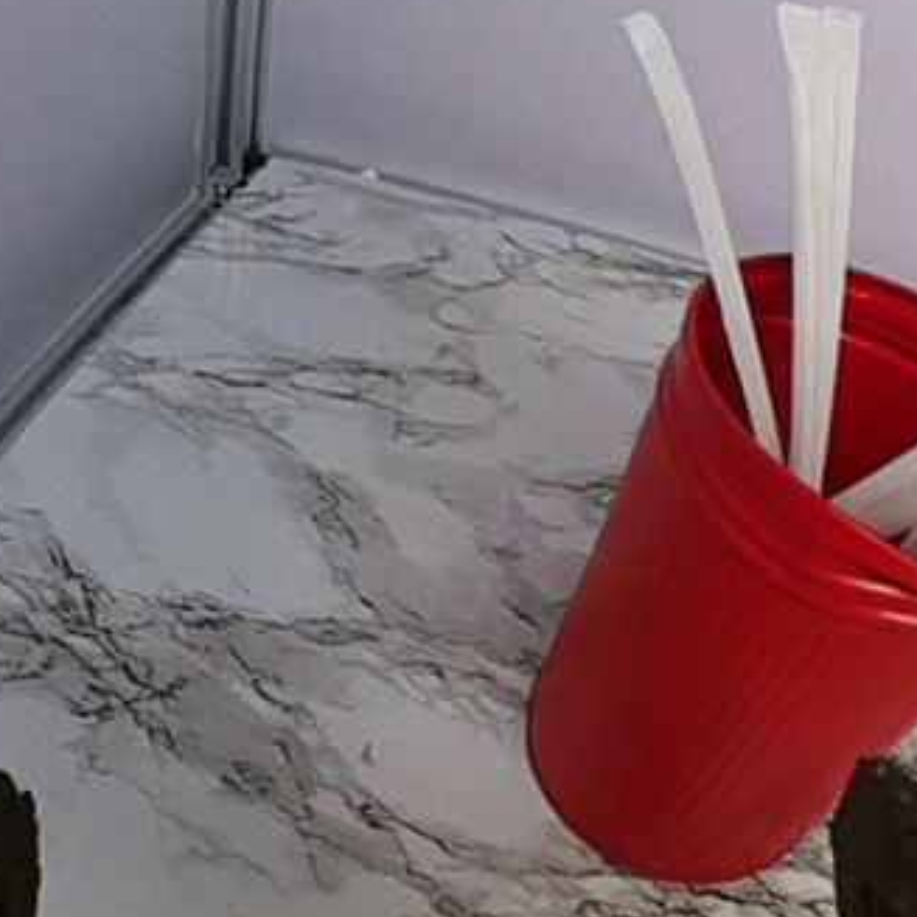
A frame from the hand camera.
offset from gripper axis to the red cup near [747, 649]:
right: 6.8 cm, down: 5.1 cm
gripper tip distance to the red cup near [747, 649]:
11.7 cm
